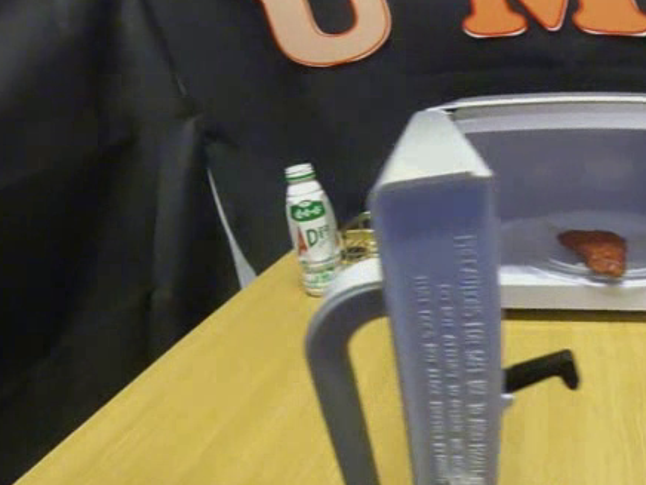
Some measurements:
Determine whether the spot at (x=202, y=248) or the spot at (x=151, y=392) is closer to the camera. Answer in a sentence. The spot at (x=202, y=248) and the spot at (x=151, y=392) differ in depth, and the closer of them is the spot at (x=151, y=392).
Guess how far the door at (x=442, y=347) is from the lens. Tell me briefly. The depth of the door at (x=442, y=347) is 14.2 cm.
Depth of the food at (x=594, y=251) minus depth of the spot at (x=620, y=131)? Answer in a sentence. How much farther the food at (x=594, y=251) is than the spot at (x=620, y=131) from the camera: 9.5 cm.
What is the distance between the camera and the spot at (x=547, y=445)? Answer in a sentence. The spot at (x=547, y=445) appears at a camera distance of 31.0 cm.
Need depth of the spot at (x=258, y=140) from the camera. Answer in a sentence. From the lens, the spot at (x=258, y=140) is about 107.5 cm away.
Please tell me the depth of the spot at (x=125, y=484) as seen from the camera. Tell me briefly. The scene depth at the spot at (x=125, y=484) is 37.1 cm.
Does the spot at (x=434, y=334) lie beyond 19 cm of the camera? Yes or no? no
